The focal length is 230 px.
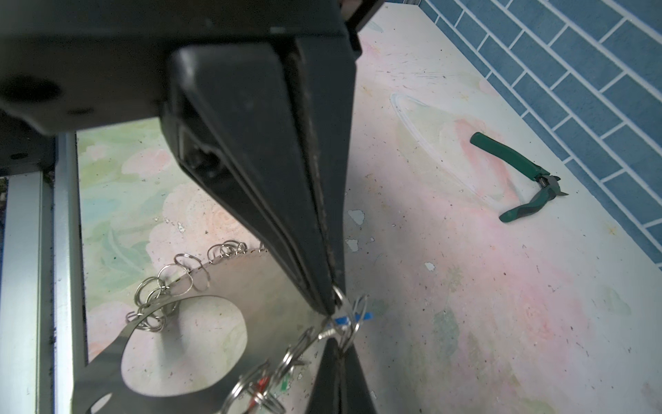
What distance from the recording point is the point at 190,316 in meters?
0.193

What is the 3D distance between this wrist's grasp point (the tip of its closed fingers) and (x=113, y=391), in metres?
0.178

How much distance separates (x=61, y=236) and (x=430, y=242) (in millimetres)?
360

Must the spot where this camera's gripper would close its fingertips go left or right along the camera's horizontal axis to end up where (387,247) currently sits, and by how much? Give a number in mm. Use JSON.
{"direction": "right", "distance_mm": 59}

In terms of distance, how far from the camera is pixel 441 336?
239mm

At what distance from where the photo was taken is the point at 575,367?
26.2 centimetres

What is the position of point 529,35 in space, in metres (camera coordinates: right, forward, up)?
(0.390, 0.473, 0.345)

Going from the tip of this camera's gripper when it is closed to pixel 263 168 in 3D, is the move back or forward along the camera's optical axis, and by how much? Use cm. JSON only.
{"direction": "back", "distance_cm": 3.8}

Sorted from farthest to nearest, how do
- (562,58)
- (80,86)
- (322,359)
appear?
1. (562,58)
2. (322,359)
3. (80,86)

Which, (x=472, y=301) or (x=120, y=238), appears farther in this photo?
(x=472, y=301)

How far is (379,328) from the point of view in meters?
0.227

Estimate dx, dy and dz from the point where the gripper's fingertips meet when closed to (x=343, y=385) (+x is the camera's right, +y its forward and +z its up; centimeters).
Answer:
(0.3, -2.5, 0.4)

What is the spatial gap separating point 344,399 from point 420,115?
425 mm

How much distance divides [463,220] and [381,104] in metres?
0.216

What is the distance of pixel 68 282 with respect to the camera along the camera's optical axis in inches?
7.26

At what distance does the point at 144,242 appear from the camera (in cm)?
20.9

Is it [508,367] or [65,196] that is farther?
[508,367]

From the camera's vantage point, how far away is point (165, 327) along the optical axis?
0.186 meters

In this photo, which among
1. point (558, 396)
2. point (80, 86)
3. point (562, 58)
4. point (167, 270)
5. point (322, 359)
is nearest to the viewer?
point (80, 86)

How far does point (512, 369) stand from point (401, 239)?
6.55 inches

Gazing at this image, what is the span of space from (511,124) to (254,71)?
574 mm

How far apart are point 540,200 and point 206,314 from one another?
0.458m

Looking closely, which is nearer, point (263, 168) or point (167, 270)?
point (263, 168)

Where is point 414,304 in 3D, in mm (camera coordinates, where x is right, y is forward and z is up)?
(82, 247, -86)

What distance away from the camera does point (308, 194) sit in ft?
0.215

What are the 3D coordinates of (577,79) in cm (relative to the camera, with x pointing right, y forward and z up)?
(44.2, 43.0, 23.8)

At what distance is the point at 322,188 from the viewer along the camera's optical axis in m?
0.069
